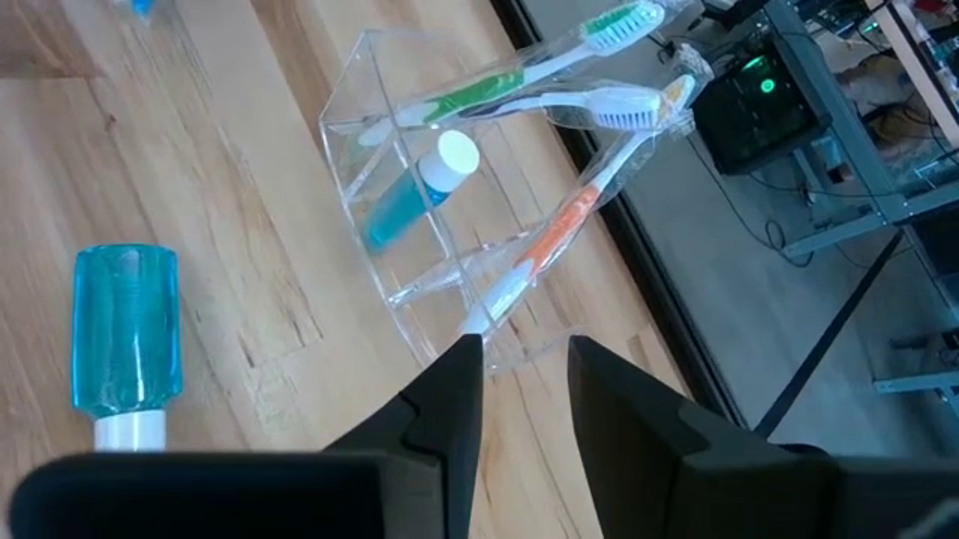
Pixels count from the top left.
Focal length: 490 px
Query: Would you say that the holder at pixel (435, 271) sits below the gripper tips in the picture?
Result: No.
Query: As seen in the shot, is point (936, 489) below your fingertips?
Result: Yes.
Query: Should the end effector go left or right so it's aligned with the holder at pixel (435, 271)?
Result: Going by the photo, left.
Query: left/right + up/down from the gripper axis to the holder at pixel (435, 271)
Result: It's 39 mm to the left and 53 mm down in the gripper's frame.
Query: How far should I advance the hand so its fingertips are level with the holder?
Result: The holder: 194 mm.
